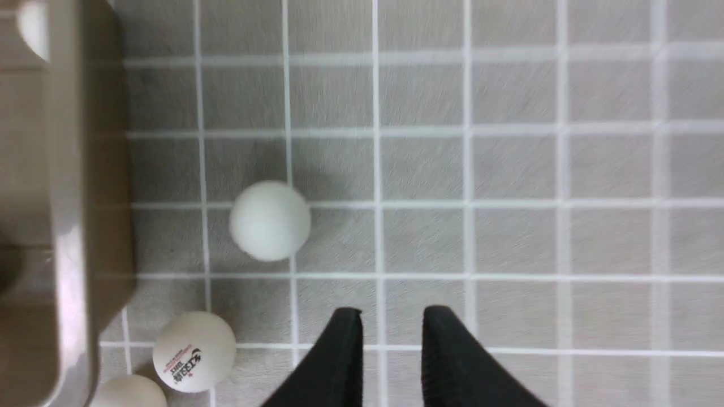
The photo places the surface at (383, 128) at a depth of 11 in.
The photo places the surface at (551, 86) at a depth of 11 in.
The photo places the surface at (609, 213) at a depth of 11 in.
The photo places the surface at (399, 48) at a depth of 11 in.
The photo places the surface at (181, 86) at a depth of 11 in.
